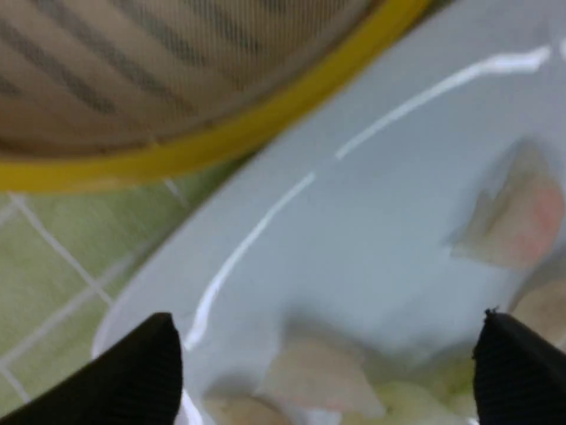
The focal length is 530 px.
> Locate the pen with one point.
The camera can't see the pen from here.
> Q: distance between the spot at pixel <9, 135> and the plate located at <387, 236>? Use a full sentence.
A string stretched from the spot at pixel <9, 135> to the plate located at <387, 236> would measure 12.7 centimeters.
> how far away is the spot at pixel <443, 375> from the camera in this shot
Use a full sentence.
Seen from the camera, the spot at pixel <443, 375> lies at a depth of 20.4 centimeters.
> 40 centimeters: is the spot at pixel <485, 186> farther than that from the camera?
no
